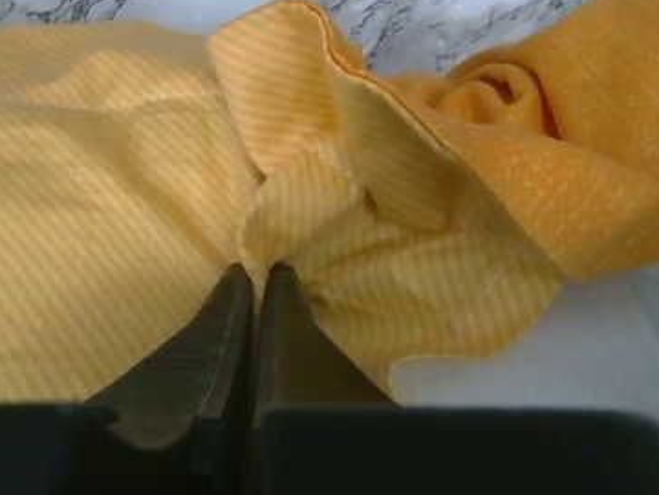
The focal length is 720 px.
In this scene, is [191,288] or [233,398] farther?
[191,288]

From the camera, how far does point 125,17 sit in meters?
0.269

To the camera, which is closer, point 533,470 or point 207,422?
point 533,470

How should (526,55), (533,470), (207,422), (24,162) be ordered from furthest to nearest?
(24,162) > (526,55) > (207,422) > (533,470)

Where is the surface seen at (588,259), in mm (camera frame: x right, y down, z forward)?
(41, 2, 117)

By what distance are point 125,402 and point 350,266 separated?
0.070m

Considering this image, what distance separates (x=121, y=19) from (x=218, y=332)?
202 millimetres

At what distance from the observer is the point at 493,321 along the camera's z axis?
0.137 meters

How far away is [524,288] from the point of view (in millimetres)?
134

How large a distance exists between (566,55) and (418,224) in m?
0.053

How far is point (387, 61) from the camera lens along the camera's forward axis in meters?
0.266

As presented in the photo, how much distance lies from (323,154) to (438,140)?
0.028 metres

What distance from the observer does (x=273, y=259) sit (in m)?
0.143

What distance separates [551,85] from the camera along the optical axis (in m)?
0.151

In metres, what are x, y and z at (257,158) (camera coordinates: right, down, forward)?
(-0.015, -0.018, 0.145)

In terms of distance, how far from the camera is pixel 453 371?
0.140 m

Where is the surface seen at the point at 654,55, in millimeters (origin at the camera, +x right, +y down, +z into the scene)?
(68, -40, 150)

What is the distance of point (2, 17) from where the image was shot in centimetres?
27.2

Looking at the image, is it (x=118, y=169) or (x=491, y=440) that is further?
(x=118, y=169)

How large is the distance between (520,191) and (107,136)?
121mm

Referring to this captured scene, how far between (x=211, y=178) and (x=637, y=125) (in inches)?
3.90

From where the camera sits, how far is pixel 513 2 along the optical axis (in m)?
0.260

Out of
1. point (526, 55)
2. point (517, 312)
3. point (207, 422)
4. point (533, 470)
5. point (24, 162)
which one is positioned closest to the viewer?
point (533, 470)
